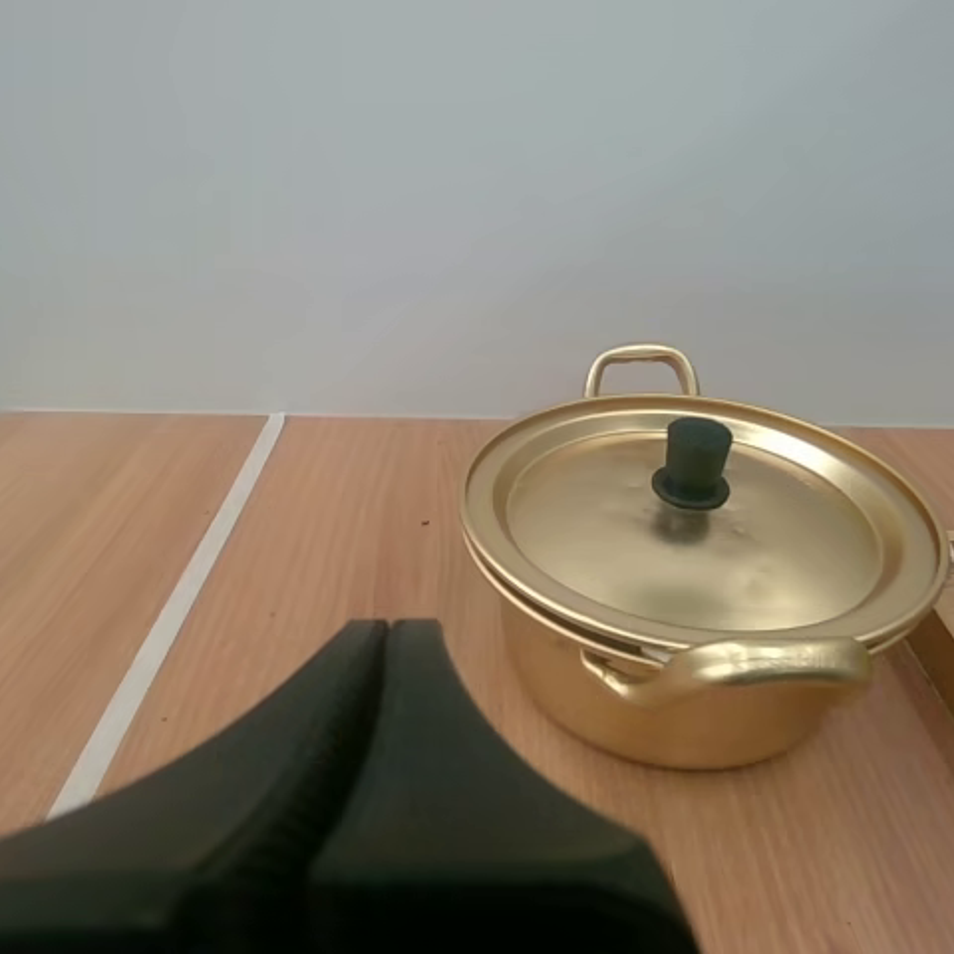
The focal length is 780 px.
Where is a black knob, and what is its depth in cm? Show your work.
Location: (688, 481)
Opposite edges: (689, 509), (693, 418)
Size in the image = √((693 - 689)² + (509 - 418)²) = 91 px
Real size ≈ 3.4 cm
Distance = focal length × real size / size in the image = 780 × 3.4 / 91 = 29.1 cm
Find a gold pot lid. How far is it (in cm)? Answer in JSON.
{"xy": [617, 525], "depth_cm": 27.3}
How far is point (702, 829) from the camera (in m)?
0.252
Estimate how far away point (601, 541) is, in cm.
26.5
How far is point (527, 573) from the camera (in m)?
0.250
